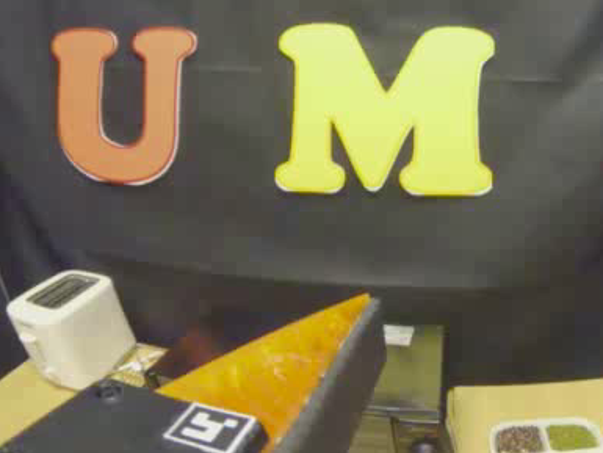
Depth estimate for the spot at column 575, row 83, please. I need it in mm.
Somewhere near 672 mm.

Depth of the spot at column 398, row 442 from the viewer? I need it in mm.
The camera is 475 mm from the spot at column 398, row 442.

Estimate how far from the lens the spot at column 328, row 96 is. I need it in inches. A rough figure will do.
Close to 31 in.

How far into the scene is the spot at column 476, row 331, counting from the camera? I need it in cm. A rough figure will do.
I'd say 83 cm.

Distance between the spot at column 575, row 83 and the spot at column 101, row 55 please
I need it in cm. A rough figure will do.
85 cm

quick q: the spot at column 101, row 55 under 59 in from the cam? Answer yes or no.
yes

